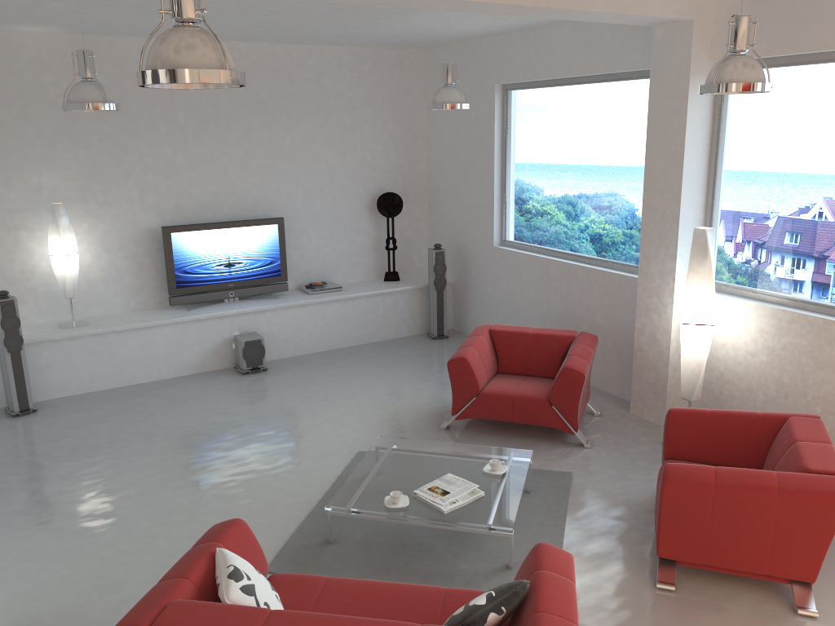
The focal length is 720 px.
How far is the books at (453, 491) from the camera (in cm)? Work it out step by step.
Edge pixels: (413, 492), (484, 495)
Real size ≈ 45.0 cm
Size in the image = √((484 - 413)² + (495 - 492)²) = 71 px
Depth = focal length · real size / size in the image = 720 · 45.0 / 71 = 456.3 cm
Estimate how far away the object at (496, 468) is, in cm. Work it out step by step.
Edge pixels: (482, 468), (507, 468)
Real size ≈ 16.8 cm
Size in the image = 507 - 482 = 25 px
Depth = focal length · real size / size in the image = 720 · 16.8 / 25 = 483.8 cm
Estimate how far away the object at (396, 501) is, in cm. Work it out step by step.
Edge pixels: (384, 499), (409, 500)
Real size ≈ 15.8 cm
Size in the image = √((409 - 384)² + (500 - 499)²) = 25 px
Depth = focal length · real size / size in the image = 720 · 15.8 / 25 = 455.0 cm
